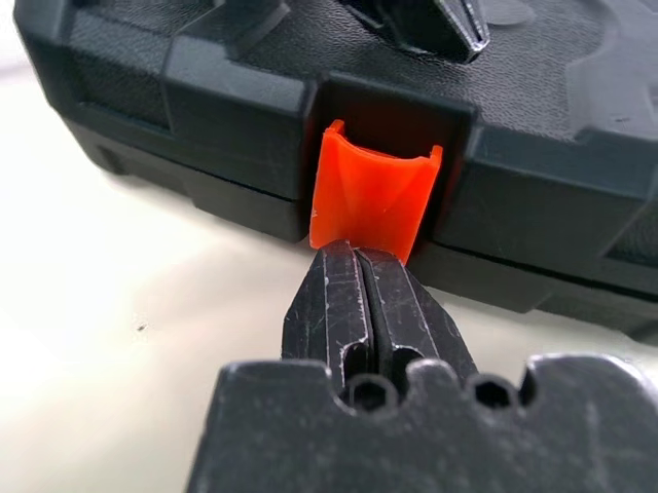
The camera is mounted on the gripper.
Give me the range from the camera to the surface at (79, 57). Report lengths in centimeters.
Its depth is about 9.6 centimeters.
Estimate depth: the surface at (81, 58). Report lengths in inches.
Somewhere near 3.8 inches.
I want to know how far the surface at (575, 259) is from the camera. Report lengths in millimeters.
Close to 86 millimeters.
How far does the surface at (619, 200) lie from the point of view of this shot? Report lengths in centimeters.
Approximately 7.3 centimeters.
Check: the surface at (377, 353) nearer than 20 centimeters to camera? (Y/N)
Y.
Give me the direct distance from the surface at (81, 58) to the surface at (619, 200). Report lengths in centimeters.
Around 12.0 centimeters.
